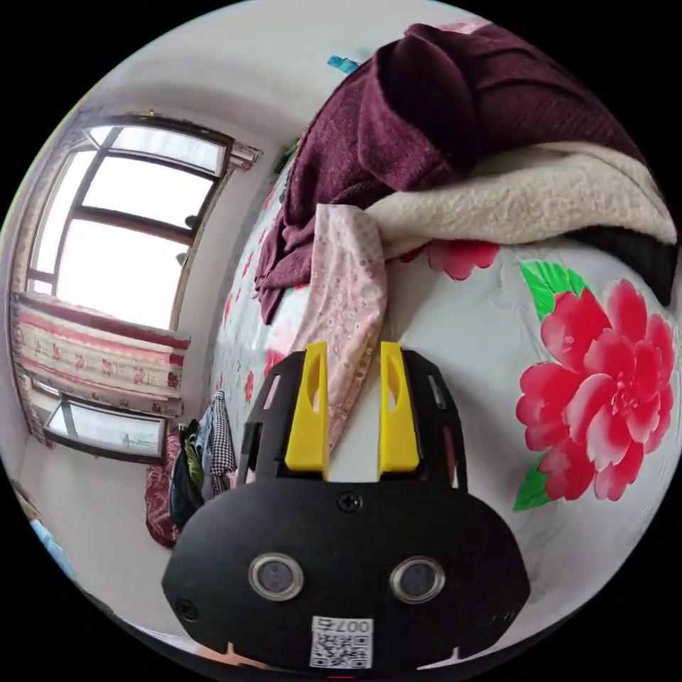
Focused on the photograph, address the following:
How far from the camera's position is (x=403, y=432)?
2.67 inches

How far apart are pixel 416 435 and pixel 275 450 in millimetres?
52

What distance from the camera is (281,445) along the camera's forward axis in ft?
0.21

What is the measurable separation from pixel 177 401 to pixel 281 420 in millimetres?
1822

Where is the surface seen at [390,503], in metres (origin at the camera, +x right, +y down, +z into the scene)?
(0.013, 0.042, 0.043)

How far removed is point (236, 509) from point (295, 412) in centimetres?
4.2

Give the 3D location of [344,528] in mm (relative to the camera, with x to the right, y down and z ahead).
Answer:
(0, 46, 38)

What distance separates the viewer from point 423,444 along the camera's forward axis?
0.209 ft

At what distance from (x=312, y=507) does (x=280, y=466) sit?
0.02 m

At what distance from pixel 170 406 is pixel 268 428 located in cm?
182.9

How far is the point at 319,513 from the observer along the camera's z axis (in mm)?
42

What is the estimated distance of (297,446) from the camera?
6.5 cm

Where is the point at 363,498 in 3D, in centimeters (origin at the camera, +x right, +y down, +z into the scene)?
(0.6, 4.1, 4.5)

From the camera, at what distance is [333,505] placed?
1.72 inches

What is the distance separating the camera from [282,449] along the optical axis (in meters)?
0.06

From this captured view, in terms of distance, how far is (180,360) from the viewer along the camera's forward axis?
1.25 m

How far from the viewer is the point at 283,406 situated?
78 mm
